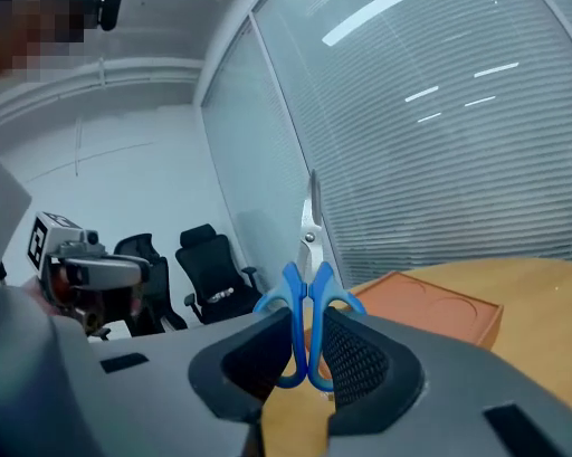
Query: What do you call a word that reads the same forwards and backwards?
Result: A palindrome
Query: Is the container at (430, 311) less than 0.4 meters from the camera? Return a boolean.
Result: True
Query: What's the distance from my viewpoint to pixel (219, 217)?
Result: It's roughly 1.71 meters from the lens.
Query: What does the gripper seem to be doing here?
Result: Picking up or placing scissors
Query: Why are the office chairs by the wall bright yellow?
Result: They're black, not yellow.
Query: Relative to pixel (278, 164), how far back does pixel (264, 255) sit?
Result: That's about 0.45 meters.
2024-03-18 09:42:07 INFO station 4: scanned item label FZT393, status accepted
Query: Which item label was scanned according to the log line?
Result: The scanned item label was FZT393.
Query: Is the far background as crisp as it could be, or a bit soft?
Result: A bit soft
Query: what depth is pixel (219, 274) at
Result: 1.53 meters from the camera.
